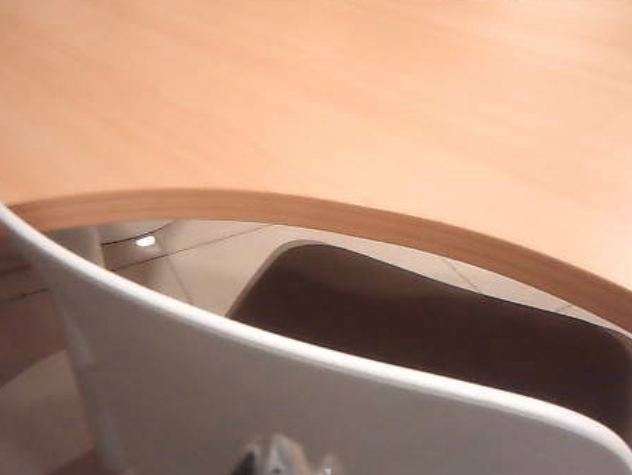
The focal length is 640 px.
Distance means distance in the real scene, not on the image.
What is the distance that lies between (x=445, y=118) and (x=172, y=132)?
20.6 centimetres

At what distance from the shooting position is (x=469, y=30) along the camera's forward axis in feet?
2.136

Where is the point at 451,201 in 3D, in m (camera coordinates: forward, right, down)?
(0.390, 0.083, -0.022)

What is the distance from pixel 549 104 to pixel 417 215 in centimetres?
20.1

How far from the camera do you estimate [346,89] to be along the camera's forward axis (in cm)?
53.1

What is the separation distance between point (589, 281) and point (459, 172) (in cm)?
11.8

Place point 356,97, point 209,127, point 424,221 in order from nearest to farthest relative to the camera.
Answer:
point 424,221
point 209,127
point 356,97

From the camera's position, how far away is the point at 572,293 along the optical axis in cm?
34.1

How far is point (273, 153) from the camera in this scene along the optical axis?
44.1 centimetres

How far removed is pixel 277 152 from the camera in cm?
44.3

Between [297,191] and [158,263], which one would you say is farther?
[158,263]

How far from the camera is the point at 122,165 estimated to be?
1.408ft

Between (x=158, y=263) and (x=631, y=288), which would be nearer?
(x=631, y=288)

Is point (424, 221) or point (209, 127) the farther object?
point (209, 127)

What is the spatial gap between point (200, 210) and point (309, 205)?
0.235 feet

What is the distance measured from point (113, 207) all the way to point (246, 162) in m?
0.091

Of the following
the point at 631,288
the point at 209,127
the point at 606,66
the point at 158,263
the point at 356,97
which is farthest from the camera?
the point at 158,263

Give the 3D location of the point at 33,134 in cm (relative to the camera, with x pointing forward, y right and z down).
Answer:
(46.8, -20.7, -7.6)

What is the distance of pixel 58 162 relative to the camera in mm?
434

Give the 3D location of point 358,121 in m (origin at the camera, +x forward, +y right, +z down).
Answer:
(0.483, 0.033, -0.089)

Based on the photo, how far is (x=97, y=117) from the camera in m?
0.491

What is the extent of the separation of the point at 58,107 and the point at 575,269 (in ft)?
1.308

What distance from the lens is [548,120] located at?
1.575 ft
